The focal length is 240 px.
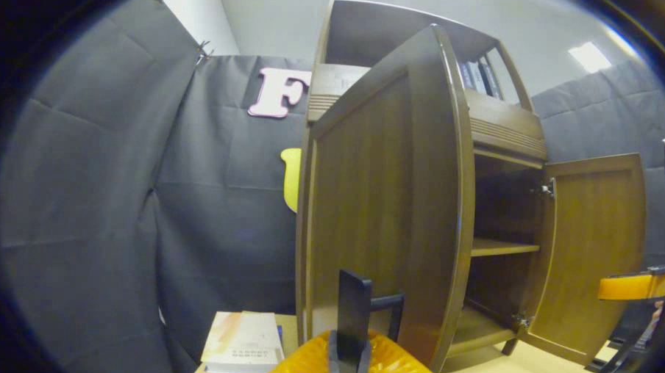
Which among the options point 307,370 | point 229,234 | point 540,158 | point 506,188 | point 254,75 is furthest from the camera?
point 254,75

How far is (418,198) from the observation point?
155 millimetres

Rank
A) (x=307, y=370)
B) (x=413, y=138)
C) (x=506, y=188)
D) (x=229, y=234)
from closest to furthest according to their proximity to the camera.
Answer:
(x=307, y=370) < (x=413, y=138) < (x=506, y=188) < (x=229, y=234)

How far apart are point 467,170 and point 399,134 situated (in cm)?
7.7

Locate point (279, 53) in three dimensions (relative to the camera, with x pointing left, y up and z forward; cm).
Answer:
(60.4, 171.1, 220.0)

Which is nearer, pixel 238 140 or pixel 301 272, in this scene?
pixel 301 272

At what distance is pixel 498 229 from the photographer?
1.978 ft

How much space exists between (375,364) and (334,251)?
20.5cm

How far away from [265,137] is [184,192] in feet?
1.440

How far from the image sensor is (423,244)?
144 millimetres

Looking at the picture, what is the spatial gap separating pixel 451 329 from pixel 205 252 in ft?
3.054

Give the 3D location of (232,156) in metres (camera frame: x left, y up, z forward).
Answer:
(0.426, 0.157, 0.938)

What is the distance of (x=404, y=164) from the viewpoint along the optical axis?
175 millimetres

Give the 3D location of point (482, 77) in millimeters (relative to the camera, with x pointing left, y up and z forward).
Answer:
(-502, 453, 606)

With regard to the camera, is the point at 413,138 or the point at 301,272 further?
the point at 301,272

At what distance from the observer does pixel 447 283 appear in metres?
0.116

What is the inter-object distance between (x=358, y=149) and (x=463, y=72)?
0.685 m

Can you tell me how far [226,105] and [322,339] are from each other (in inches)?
45.06

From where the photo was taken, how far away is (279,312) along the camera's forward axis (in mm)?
839

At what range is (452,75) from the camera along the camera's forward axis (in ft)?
0.436

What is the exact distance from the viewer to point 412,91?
0.172 m

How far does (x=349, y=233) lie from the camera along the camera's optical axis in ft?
0.823

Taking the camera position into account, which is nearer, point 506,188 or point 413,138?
point 413,138
